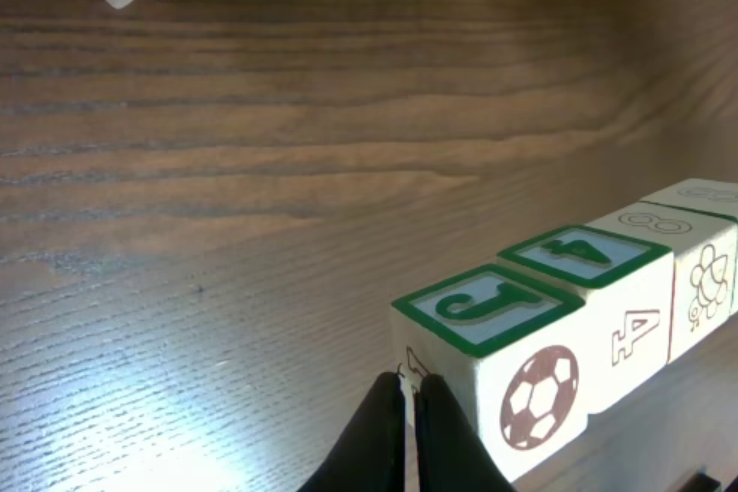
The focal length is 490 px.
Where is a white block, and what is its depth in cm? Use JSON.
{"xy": [699, 234], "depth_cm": 12.4}
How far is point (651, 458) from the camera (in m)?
0.465
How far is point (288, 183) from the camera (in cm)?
22.4
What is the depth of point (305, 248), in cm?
23.3
